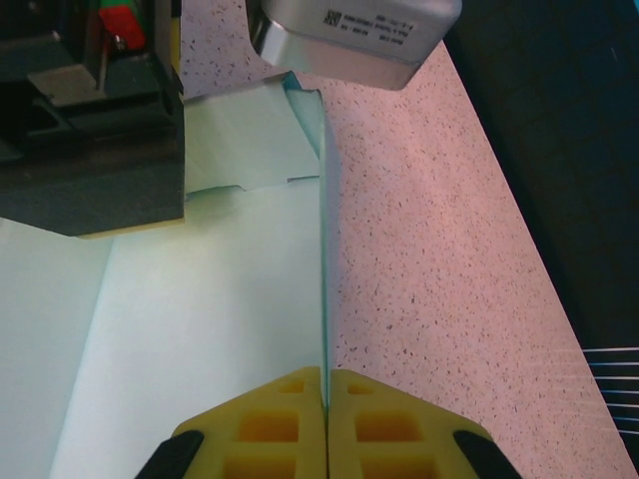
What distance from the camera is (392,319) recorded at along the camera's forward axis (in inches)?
10.20

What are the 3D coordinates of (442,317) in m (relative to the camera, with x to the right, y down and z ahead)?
(0.091, 0.056, 0.292)

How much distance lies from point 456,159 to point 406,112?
0.231 ft

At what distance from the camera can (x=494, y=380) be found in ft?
1.03

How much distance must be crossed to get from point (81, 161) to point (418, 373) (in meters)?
0.24

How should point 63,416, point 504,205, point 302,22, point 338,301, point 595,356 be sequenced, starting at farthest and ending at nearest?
point 595,356, point 504,205, point 338,301, point 63,416, point 302,22

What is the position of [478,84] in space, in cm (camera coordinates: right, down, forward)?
(16.8, -17.0, 41.4)

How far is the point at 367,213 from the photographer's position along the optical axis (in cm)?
26.8

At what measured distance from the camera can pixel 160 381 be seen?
0.16 meters

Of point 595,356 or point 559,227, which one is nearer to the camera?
point 559,227

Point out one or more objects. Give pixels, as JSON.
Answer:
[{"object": "box", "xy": [323, 248]}]

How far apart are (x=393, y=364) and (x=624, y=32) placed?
0.34 metres

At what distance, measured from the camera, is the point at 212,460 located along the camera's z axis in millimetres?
57

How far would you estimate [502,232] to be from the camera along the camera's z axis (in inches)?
15.01

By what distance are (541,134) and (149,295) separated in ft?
1.30

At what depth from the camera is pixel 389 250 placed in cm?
27.3

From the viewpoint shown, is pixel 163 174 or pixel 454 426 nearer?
pixel 454 426

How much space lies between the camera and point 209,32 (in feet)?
0.73
